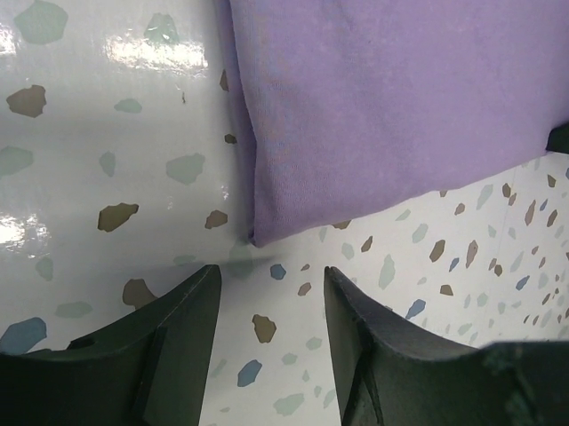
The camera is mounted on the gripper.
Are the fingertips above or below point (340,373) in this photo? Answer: above
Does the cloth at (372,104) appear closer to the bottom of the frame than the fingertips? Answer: no
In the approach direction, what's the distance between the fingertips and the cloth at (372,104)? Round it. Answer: 5 centimeters
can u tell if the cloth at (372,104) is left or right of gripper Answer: right
